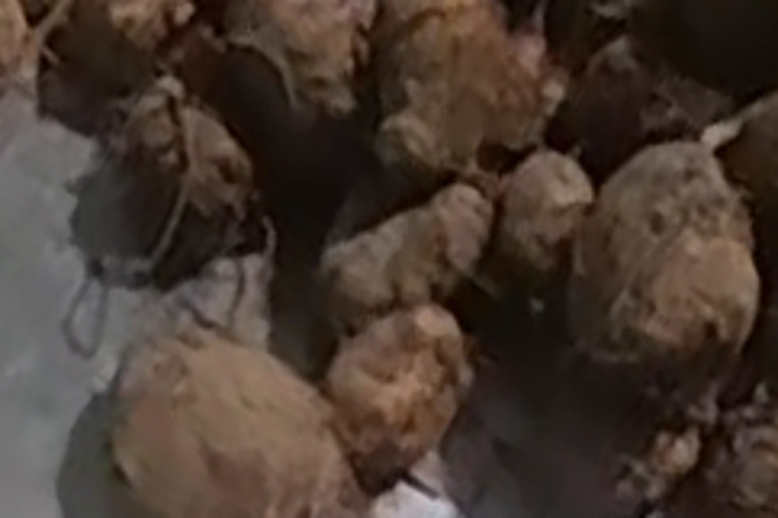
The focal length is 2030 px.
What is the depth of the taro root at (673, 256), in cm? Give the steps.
Edges: (668, 142), (668, 371)
True size ≈ 6.4 cm
Size in the image = 371 - 142 = 229 px
Distance from the camera = focal length × true size / size in the image = 2030 × 6.4 / 229 = 56.7 cm
